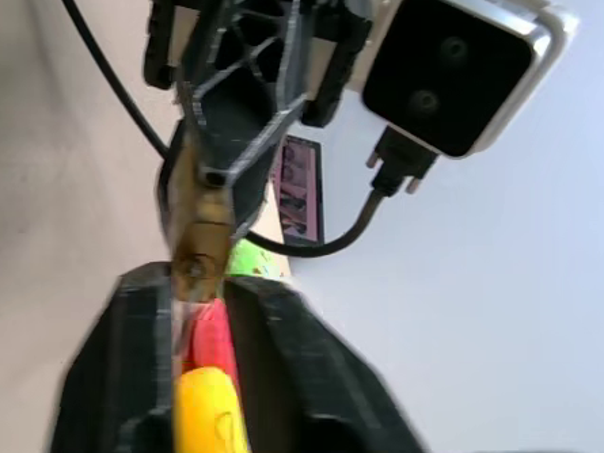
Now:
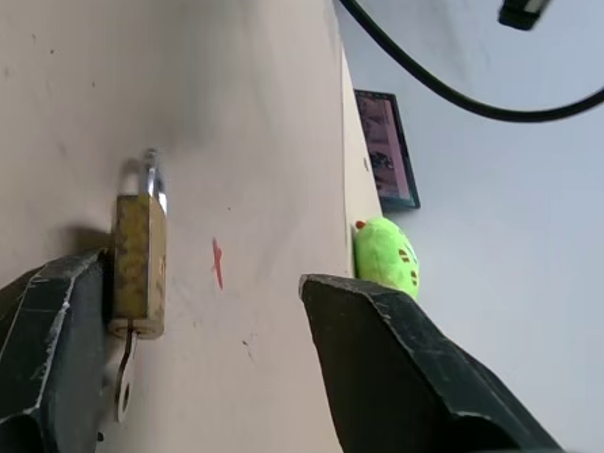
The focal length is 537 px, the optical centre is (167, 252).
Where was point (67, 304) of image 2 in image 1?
on the gripper
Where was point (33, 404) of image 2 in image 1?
on the gripper
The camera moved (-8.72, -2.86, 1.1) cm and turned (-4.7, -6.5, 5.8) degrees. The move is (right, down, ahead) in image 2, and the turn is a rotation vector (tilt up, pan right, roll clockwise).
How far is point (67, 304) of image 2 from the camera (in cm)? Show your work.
In image 1: it moves with the camera, so can't triangulate
Depth ≈ 7.7 cm
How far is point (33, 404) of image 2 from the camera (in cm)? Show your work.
In image 1: it moves with the camera, so can't triangulate
Depth ≈ 6.0 cm
